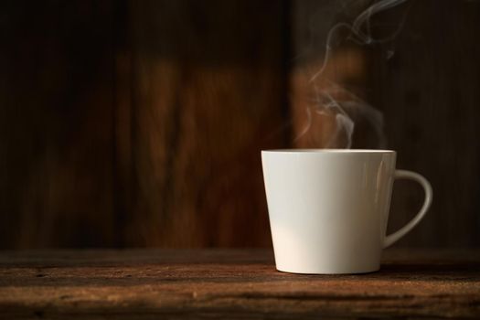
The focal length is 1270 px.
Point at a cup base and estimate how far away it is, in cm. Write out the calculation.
Location: (327, 272)
Edge pixels: (276, 269), (378, 271)
Apparent size = sqrt((378 - 276)**2 + (271 - 269)**2) = 102 px
Actual size ~ 6.8 cm
Distance = focal length * actual size / apparent size = 1270 * 6.8 / 102 = 84.7 cm
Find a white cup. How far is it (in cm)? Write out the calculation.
Location: (333, 208)
Edge pixels: (269, 213), (430, 200)
Apparent size = sqrt((430 - 269)**2 + (213 - 200)**2) = 162 px
Actual size ~ 10.9 cm
Distance = focal length * actual size / apparent size = 1270 * 10.9 / 162 = 85.5 cm
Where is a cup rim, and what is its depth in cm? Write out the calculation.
Location: (329, 151)
Edge pixels: (261, 151), (395, 152)
Apparent size = sqrt((395 - 261)**2 + (152 - 151)**2) = 134 px
Actual size ~ 9.5 cm
Distance = focal length * actual size / apparent size = 1270 * 9.5 / 134 = 90.0 cm
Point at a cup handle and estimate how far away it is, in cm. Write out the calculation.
Location: (421, 210)
Edge pixels: (390, 245), (421, 176)
Apparent size = sqrt((421 - 390)**2 + (245 - 176)**2) = 76 px
Actual size ~ 5.3 cm
Distance = focal length * actual size / apparent size = 1270 * 5.3 / 76 = 88.6 cm
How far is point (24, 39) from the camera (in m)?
1.009
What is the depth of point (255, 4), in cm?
102.4
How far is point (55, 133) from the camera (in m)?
1.013
